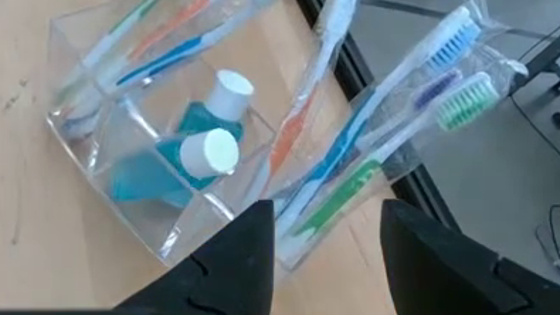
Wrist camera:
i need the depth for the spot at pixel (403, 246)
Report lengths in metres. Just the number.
0.090
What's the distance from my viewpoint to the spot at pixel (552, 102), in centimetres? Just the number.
278.3
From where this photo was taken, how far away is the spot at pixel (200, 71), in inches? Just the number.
15.0
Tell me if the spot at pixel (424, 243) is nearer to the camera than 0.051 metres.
nope
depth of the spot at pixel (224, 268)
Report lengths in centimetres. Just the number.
7.1
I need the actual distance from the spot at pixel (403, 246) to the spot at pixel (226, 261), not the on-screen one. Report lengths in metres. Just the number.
0.037
